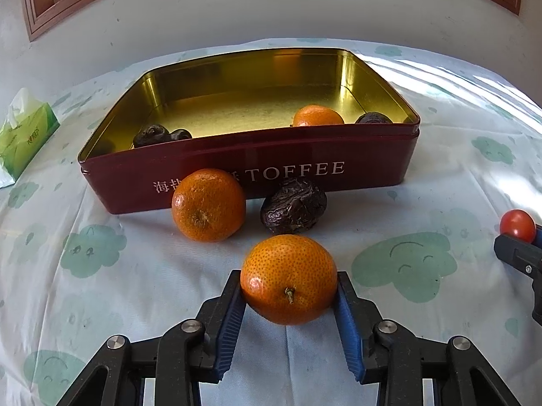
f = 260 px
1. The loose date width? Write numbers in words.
Three centimetres
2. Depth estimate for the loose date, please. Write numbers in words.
Thirteen centimetres
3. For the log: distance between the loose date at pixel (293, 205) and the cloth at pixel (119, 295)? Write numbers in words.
Twelve centimetres
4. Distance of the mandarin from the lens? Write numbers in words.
Ten centimetres
